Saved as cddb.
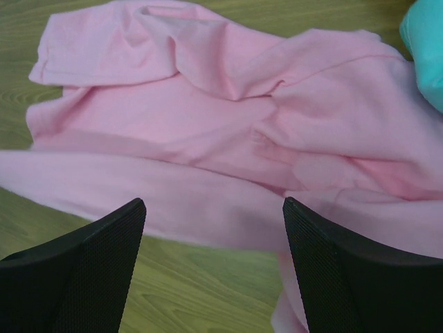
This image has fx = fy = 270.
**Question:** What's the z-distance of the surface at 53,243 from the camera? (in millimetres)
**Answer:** ~88 mm

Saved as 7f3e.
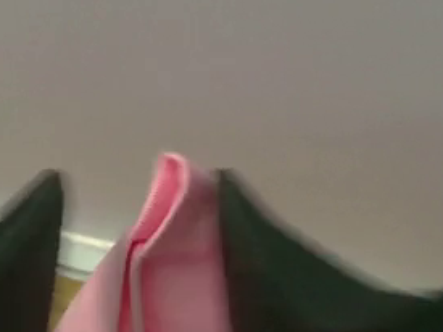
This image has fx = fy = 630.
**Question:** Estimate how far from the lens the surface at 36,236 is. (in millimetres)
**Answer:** ~129 mm

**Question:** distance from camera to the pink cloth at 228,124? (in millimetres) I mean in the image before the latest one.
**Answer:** ~266 mm

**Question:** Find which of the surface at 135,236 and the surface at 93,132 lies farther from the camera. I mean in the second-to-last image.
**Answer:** The surface at 93,132

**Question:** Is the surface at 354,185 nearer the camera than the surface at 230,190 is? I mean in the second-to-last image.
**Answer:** Yes

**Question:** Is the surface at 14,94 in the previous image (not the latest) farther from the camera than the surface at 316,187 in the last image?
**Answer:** Yes

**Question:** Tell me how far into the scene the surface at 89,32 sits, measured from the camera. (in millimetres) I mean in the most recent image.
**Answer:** ~298 mm

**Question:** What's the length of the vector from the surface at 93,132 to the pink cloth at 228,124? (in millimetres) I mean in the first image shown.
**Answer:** ~202 mm

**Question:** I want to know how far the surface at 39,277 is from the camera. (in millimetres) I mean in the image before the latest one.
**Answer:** ~65 mm

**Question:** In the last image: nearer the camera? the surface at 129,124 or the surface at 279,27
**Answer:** The surface at 279,27

